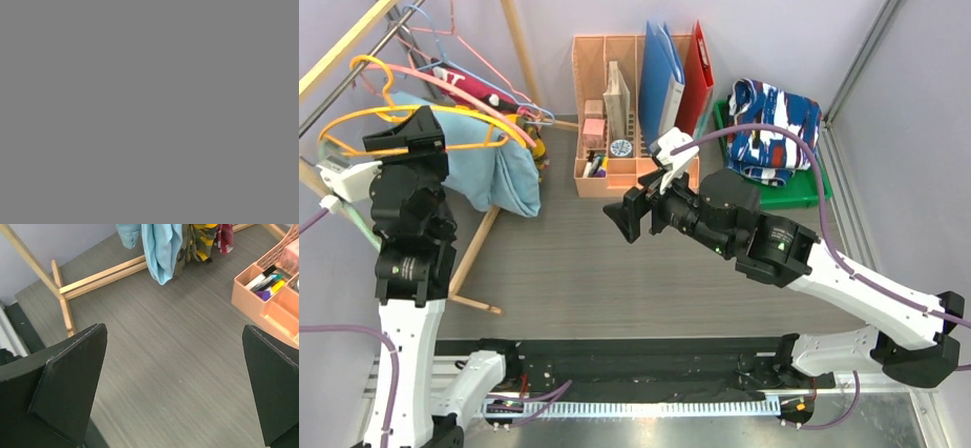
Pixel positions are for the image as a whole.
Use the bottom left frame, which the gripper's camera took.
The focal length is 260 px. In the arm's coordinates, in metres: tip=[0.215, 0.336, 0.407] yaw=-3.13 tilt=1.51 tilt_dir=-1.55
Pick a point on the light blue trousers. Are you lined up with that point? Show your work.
Light blue trousers: pixel (158, 228)
Where the gripper would land if lowered straight down: (197, 439)
Error right in the image ≈ -0.049 m
Error up in the image ≈ 0.289 m
Image right, in the arm's axes = (cos(yaw), sin(yaw)) = (cos(-3.13), sin(-3.13)) = (-1.000, -0.012)
Image up, in the arm's axes = (-sin(yaw), cos(yaw)) = (0.012, -1.000)
Move = error right * image right + error up * image up = -0.049 * (-1.000, -0.012) + 0.289 * (0.012, -1.000) = (0.052, -0.288) m
Target = tip + move = (0.215, 0.336) + (0.052, -0.288) = (0.267, 0.048) m
Distance to move = sqrt(0.052^2 + (-0.288)^2) = 0.293 m
Lined up (within 0.02 m)? 0.293 >= 0.02, so no
